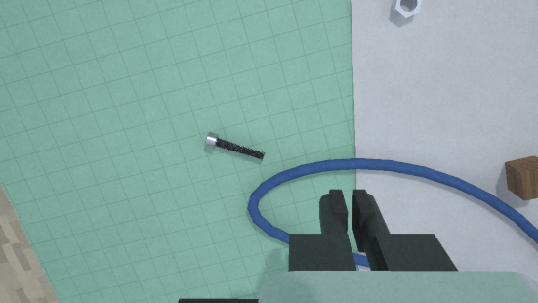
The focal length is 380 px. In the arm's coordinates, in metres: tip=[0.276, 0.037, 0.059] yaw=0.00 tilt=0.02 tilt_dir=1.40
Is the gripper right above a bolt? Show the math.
Bolt: at (230, 146)
Going straight down, the gripper lands at: (327, 143)
Offset right in the image ≈ -0.058 m
Offset up in the image ≈ 0.001 m
Image right, in the arm's axes = (cos(yaw), sin(yaw)) = (cos(0.00), sin(0.00)) = (1.000, 0.000)
Image up, in the arm's axes = (-sin(yaw), cos(yaw)) = (0.000, 1.000)
Move = offset right × image right + offset up × image up = -0.058 × (1.000, 0.000) + 0.001 × (0.000, 1.000) = (-0.058, 0.001) m
Target = tip + move = (0.276, 0.037) + (-0.058, 0.001) = (0.218, 0.038) m
Distance to move = √((-0.058)² + 0.001²) = 0.058 m
Lined up (within 0.02 m)? 0.058 ≥ 0.02, so no
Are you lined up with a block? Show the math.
Block: at (530, 178)
Going straight down, the gripper lands at: (327, 143)
Offset right in the image ≈ 0.113 m
Offset up in the image ≈ -0.015 m
Image right, in the arm's axes = (cos(yaw), sin(yaw)) = (cos(0.00), sin(0.00)) = (1.000, 0.000)
Image up, in the arm's axes = (-sin(yaw), cos(yaw)) = (0.000, 1.000)
Move = offset right × image right + offset up × image up = 0.113 × (1.000, 0.000) + (-0.015) × (0.000, 1.000) = (0.113, -0.015) m
Target = tip + move = (0.276, 0.037) + (0.113, -0.015) = (0.389, 0.022) m
Distance to move = √(0.113² + (-0.015)²) = 0.114 m
Lined up (within 0.02 m)? 0.114 ≥ 0.02, so no
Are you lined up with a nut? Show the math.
Nut: at (415, 7)
Going straight down, the gripper lands at: (327, 143)
Offset right in the image ≈ 0.045 m
Offset up in the image ≈ 0.078 m
Image right, in the arm's axes = (cos(yaw), sin(yaw)) = (cos(0.00), sin(0.00)) = (1.000, 0.000)
Image up, in the arm's axes = (-sin(yaw), cos(yaw)) = (0.000, 1.000)
Move = offset right × image right + offset up × image up = 0.045 × (1.000, 0.000) + 0.078 × (0.000, 1.000) = (0.045, 0.078) m
Target = tip + move = (0.276, 0.037) + (0.045, 0.078) = (0.321, 0.115) m
Distance to move = √(0.045² + 0.078²) = 0.090 m
Lined up (within 0.02 m)? 0.090 ≥ 0.02, so no
